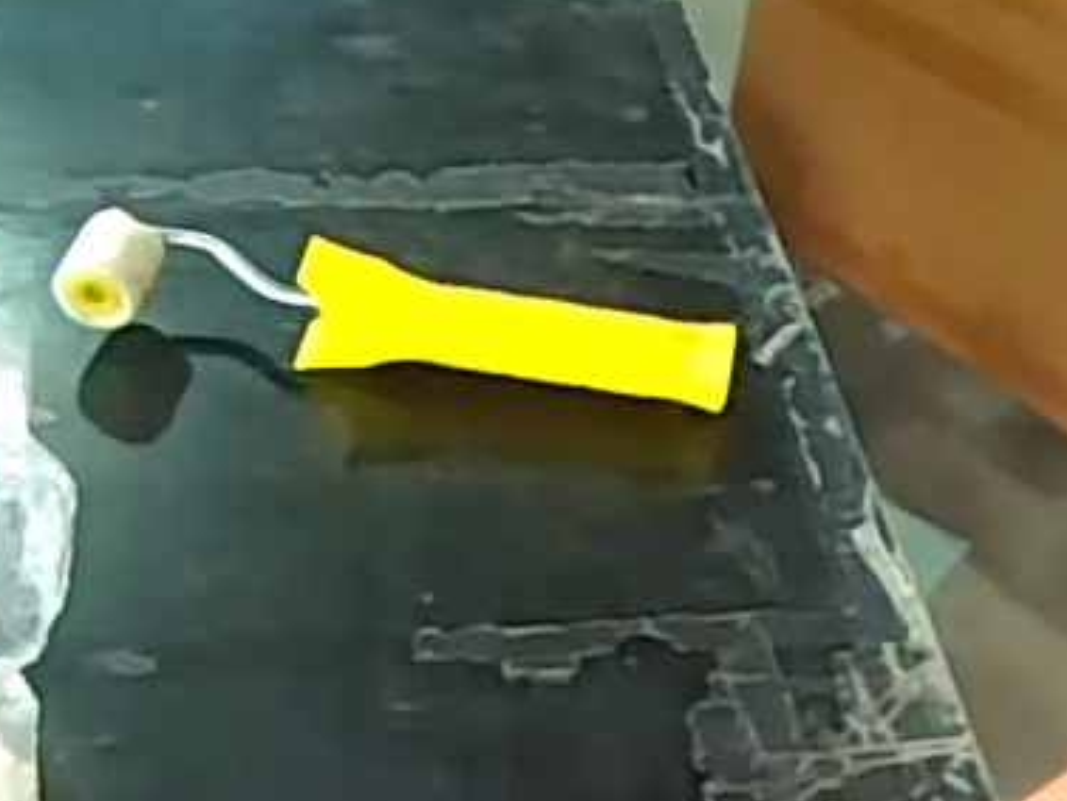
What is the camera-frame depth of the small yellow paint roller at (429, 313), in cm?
52.5
